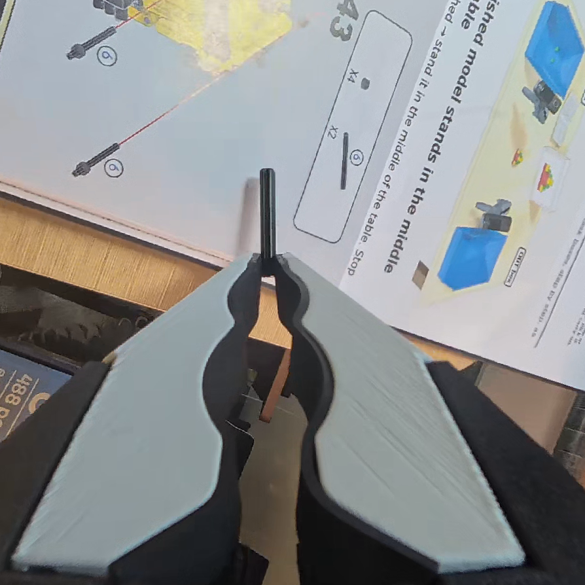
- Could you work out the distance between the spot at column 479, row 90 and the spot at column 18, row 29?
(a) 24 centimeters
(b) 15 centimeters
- b
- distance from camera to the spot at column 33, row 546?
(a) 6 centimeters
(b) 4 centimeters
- a
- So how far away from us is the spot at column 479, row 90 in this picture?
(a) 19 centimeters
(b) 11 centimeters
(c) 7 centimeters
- a
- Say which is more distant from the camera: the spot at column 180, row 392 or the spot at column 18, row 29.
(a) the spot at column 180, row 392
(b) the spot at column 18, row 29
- b
